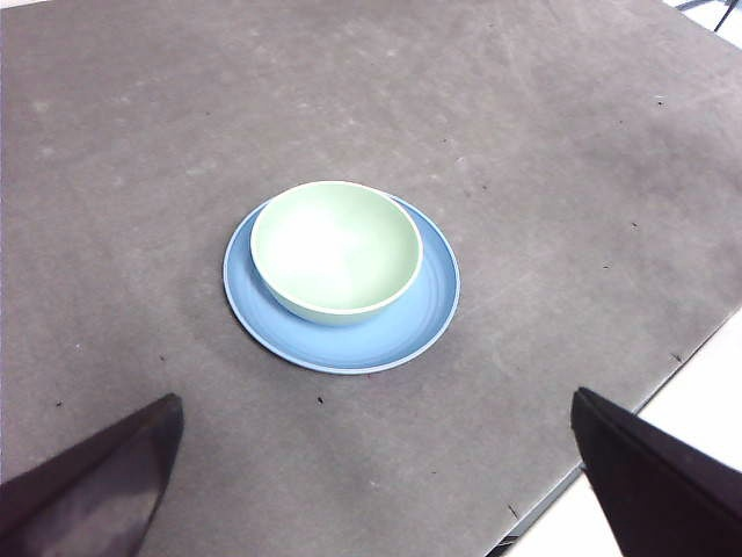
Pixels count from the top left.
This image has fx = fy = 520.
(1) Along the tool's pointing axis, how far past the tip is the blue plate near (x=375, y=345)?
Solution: about 27.9 centimeters
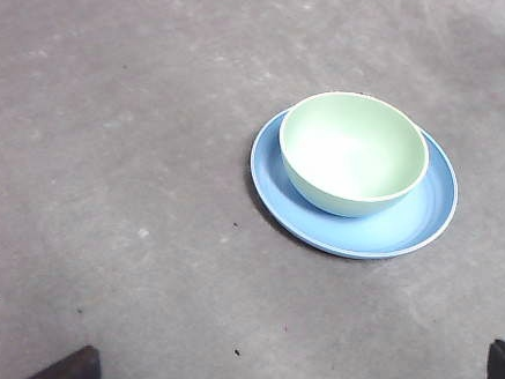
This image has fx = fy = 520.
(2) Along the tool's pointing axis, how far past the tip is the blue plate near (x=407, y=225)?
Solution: about 35.8 centimeters
